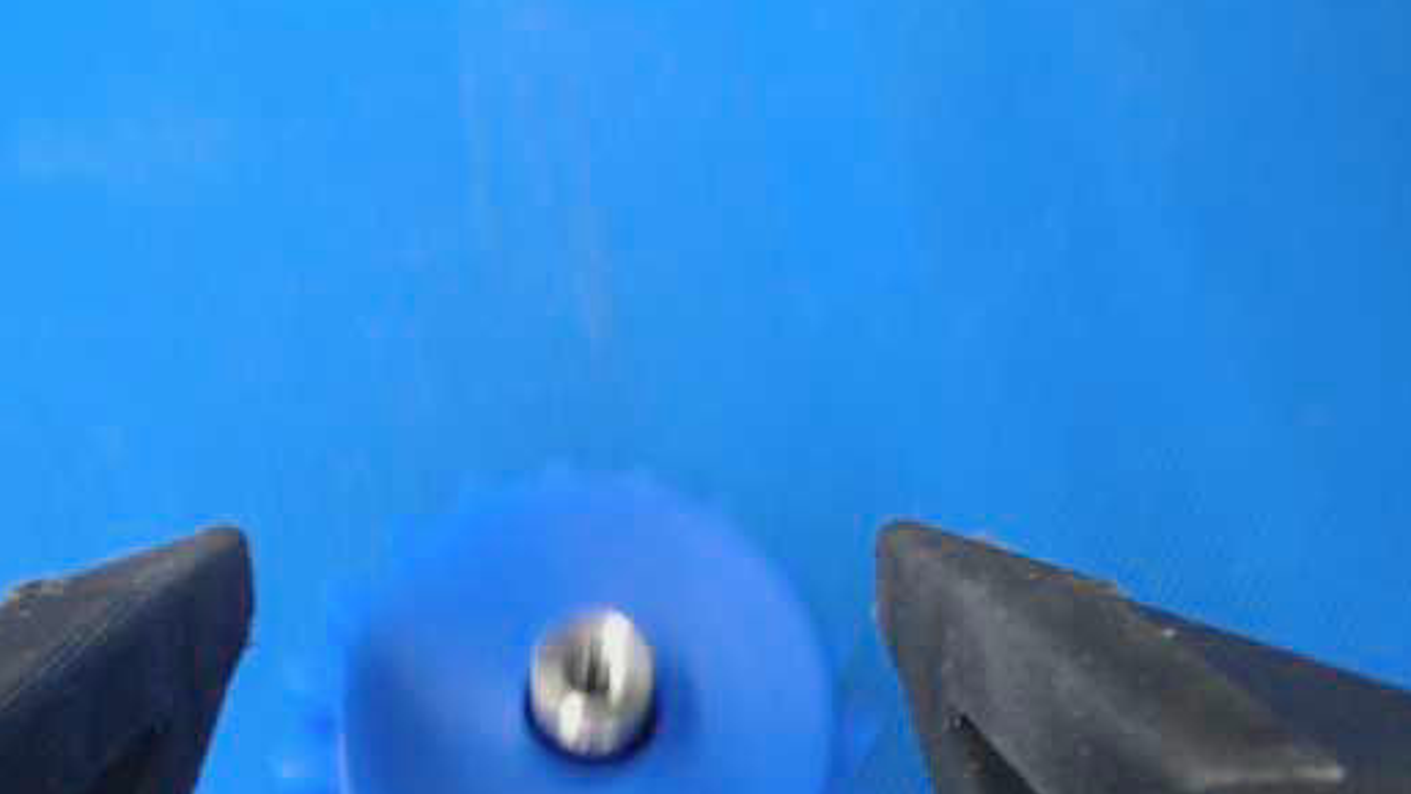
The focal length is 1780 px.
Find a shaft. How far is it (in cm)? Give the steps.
Position in the image: (591, 679)
Endpoints: (590, 611), (590, 762)
Apparent size = 762 - 611 = 151 px
True size ~ 1.5 cm
Depth = focal length * true size / apparent size = 1780 * 1.5 / 151 = 17.7 cm
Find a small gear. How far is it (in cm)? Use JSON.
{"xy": [580, 762], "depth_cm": 17.4}
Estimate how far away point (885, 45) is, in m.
0.265
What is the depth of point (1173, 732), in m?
0.101
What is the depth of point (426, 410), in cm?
23.6
